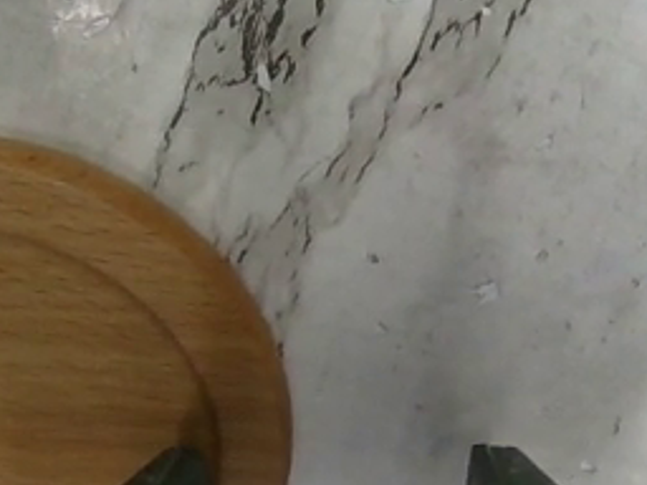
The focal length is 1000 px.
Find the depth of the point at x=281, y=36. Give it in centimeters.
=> 13.3 cm
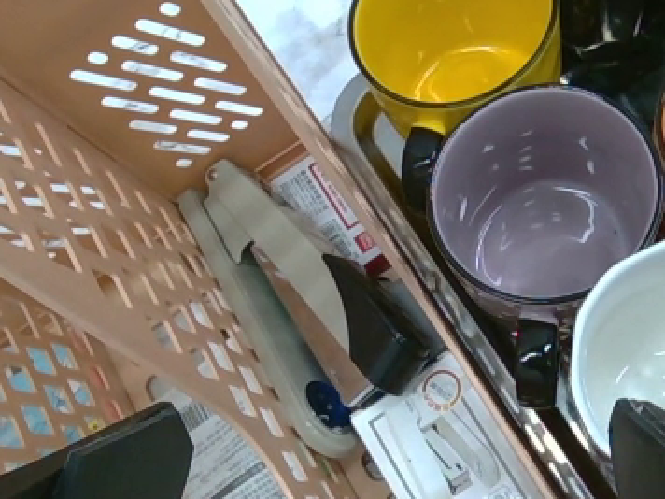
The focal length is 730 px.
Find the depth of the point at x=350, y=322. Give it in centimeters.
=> 31.0 cm
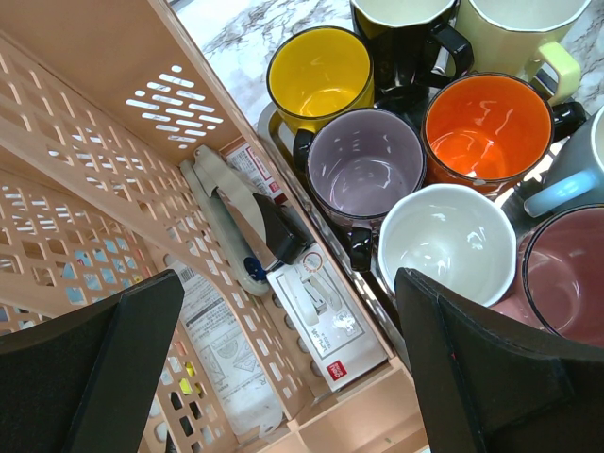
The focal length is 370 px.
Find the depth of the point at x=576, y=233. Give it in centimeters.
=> 23.2 cm
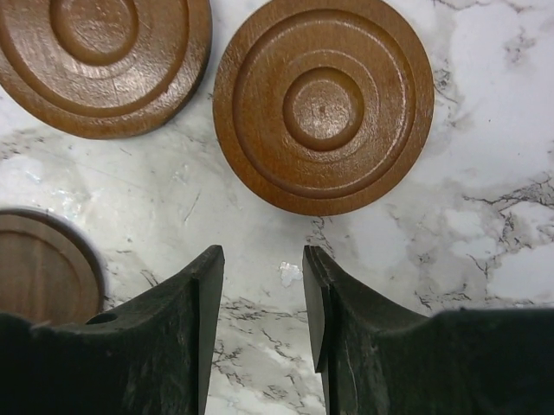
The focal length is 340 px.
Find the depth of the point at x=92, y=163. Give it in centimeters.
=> 18.2 cm
